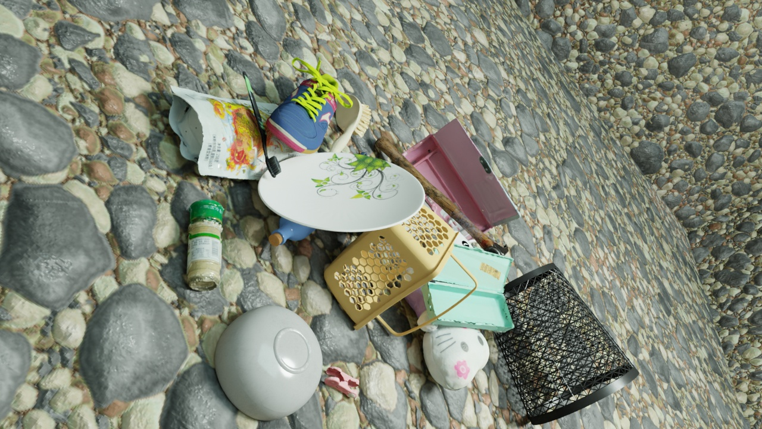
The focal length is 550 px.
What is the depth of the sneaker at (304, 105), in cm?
85.0
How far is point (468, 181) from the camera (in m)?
1.060
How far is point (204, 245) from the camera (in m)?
0.643
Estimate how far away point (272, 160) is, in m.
0.780
